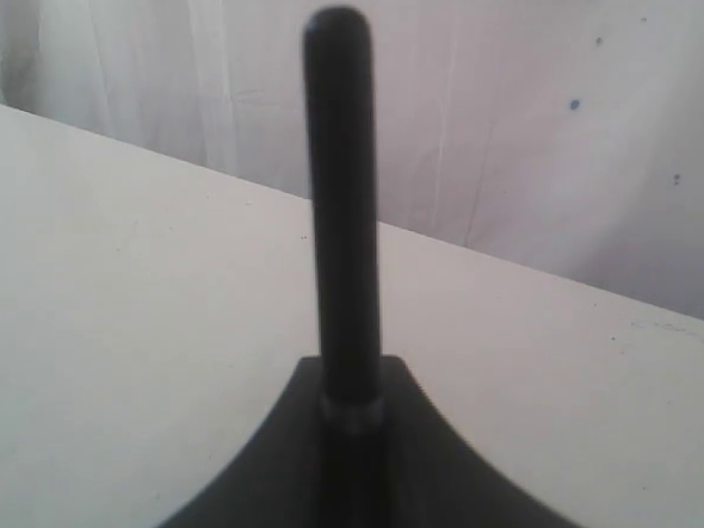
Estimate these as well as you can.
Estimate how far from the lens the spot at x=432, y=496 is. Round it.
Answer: About 7 cm from the camera.
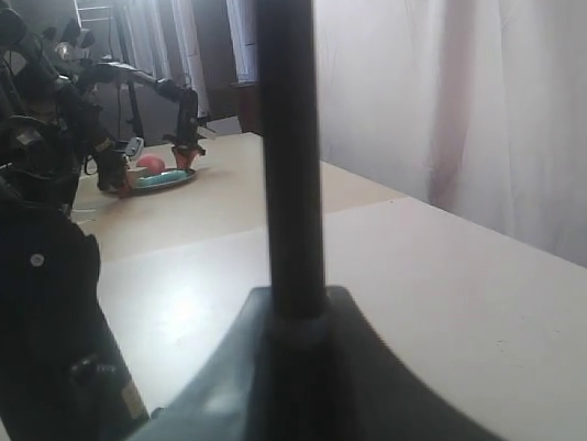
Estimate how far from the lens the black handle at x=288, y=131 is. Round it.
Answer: About 8 cm from the camera.
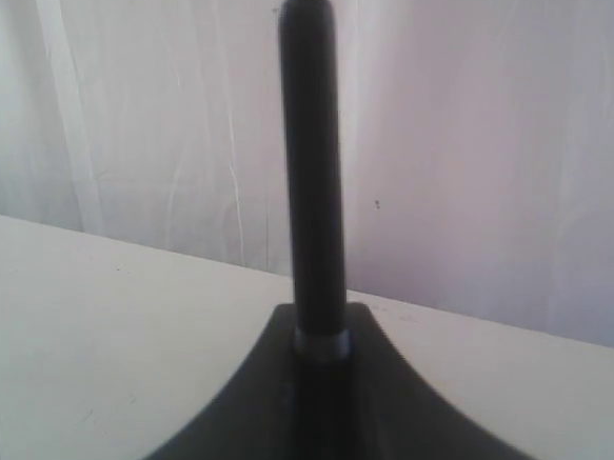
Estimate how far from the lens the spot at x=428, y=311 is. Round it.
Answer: About 63 cm from the camera.
